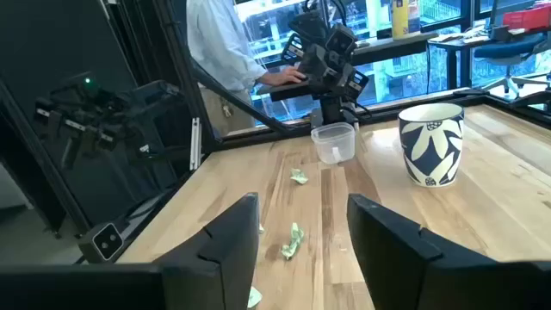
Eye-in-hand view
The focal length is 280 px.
(1) Horizontal alignment with the cup @ (431, 127) requires moving which way, left or right?
Solution: Right, as far as I can tell.
(2) What depth does the camera see the cup @ (431, 127) at? Round it.
Solution: Looks like 37 centimetres.
